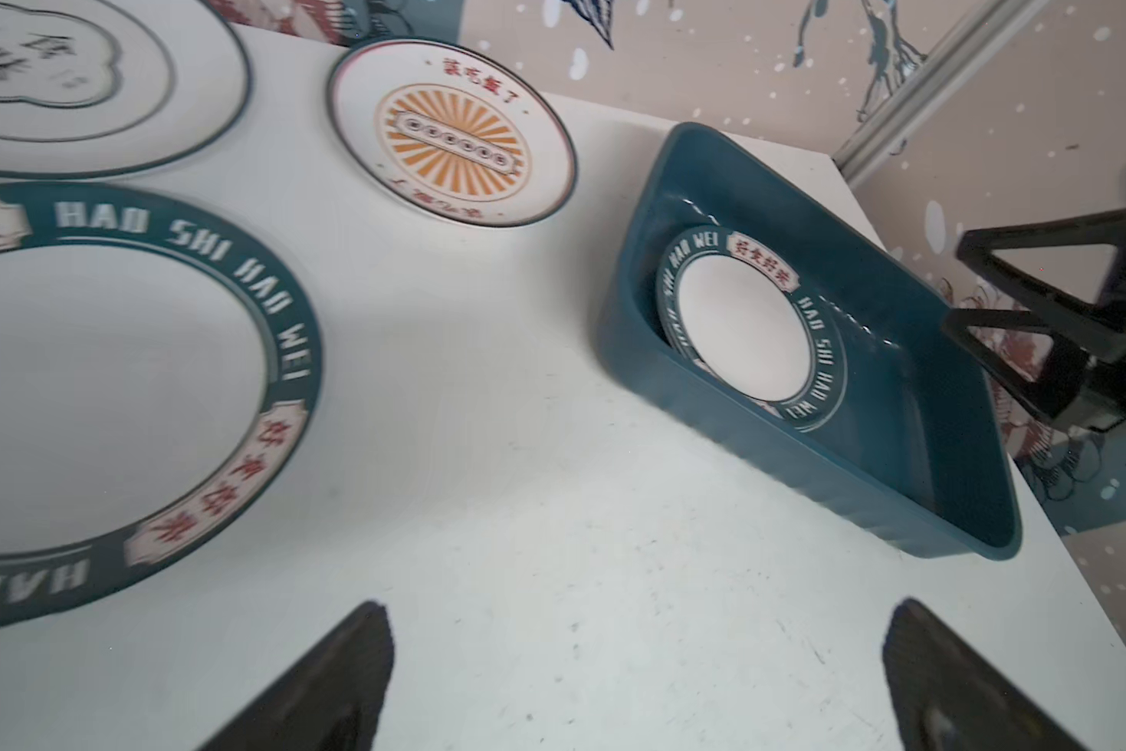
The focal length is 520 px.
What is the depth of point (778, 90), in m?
0.621
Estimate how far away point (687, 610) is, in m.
0.302
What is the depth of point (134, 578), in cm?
18.8
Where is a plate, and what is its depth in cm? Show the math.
Pixel: (114, 339)
Edges: (112, 186), (112, 591)
Size in pixels = 591 - 186 = 405 px
True size ≈ 17.7 cm
Distance from the camera = focal length × true size / size in pixels = 520 × 17.7 / 405 = 22.7 cm
